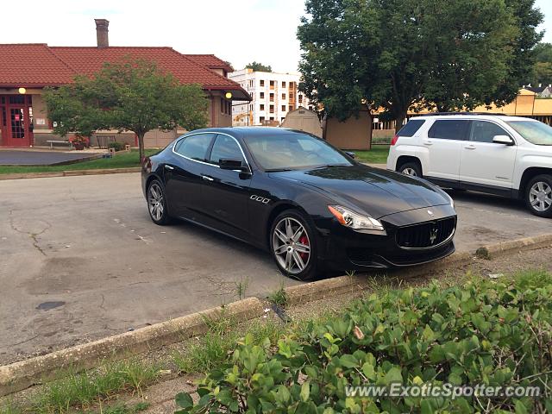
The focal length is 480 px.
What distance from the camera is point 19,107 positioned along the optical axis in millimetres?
29547

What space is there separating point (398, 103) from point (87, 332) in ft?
95.2

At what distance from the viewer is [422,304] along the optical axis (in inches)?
90.8

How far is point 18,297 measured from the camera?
4.50 metres

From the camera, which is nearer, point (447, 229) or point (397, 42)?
point (447, 229)

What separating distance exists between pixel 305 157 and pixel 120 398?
4003 mm

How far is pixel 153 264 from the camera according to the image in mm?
5621

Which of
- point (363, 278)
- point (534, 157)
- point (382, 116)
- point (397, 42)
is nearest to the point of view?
point (363, 278)

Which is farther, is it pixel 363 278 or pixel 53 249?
pixel 53 249

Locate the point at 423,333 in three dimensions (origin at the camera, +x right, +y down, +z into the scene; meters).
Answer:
(0.59, 0.51, 1.92)

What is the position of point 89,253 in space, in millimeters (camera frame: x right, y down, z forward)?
(-2387, 590, 6129)

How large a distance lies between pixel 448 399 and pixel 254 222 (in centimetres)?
407

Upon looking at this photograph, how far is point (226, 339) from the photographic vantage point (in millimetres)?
3355

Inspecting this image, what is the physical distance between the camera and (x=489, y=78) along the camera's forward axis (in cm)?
2738

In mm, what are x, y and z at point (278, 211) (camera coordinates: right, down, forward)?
(24, 52, 5242)

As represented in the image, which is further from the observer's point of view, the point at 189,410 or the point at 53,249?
the point at 53,249

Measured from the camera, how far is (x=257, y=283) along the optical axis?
195 inches

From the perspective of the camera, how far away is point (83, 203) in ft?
32.6

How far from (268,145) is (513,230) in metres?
4.21

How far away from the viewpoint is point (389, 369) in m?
1.66

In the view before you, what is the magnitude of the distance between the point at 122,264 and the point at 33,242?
1874 millimetres

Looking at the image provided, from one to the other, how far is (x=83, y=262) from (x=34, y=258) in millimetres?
691

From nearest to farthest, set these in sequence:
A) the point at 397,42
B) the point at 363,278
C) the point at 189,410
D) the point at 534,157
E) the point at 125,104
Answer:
1. the point at 189,410
2. the point at 363,278
3. the point at 534,157
4. the point at 125,104
5. the point at 397,42
